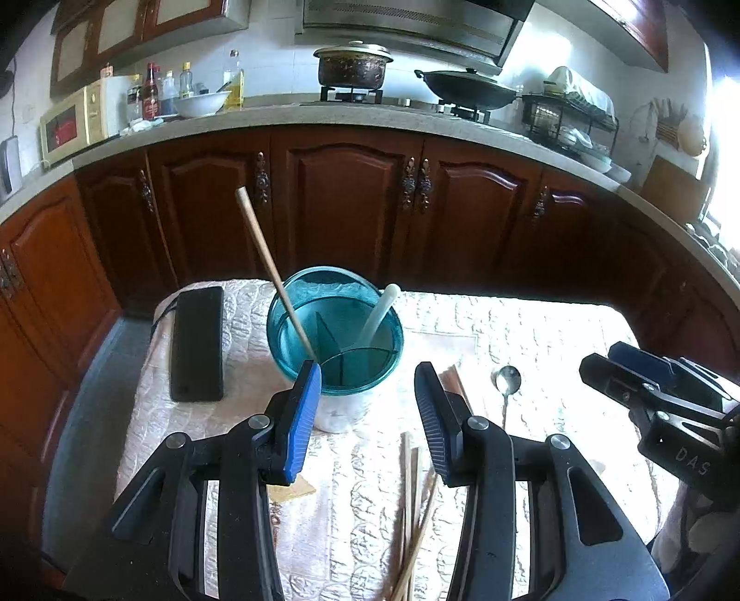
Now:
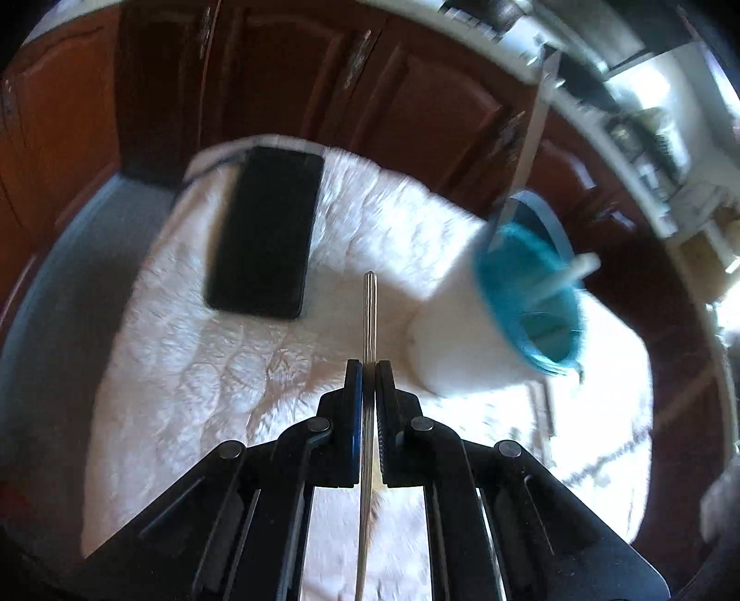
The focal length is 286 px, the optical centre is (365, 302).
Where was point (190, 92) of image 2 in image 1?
[154, 239]
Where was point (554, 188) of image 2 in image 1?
[480, 205]
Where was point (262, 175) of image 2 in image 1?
[188, 313]
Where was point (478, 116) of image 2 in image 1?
[378, 178]
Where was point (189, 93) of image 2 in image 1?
[153, 239]
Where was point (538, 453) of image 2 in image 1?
hidden
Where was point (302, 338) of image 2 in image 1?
[226, 410]
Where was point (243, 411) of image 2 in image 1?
hidden
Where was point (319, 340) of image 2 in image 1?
[234, 409]
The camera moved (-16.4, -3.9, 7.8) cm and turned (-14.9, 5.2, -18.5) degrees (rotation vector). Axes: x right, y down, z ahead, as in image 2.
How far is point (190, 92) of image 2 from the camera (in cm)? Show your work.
In image 1: (154, 239)
Lens distortion: too large to triangulate
Depth by eye ~ 51.5 cm
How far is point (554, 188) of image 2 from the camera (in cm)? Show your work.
In image 1: (480, 205)
Lens distortion: too large to triangulate
Depth by eye ~ 65.2 cm
